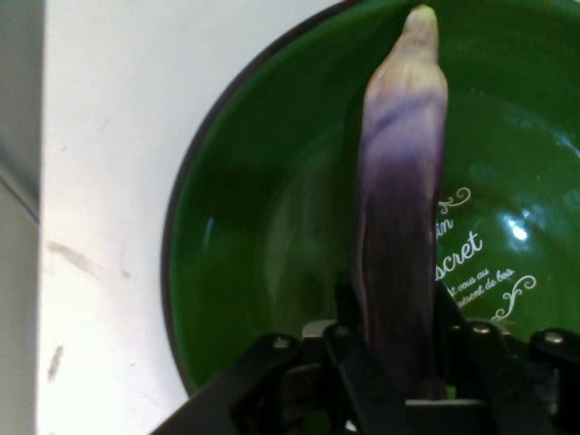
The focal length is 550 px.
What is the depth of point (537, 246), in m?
0.23
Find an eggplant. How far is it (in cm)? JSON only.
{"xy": [401, 145], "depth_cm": 15.8}
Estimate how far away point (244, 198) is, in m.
0.24
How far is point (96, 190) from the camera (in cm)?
26.5
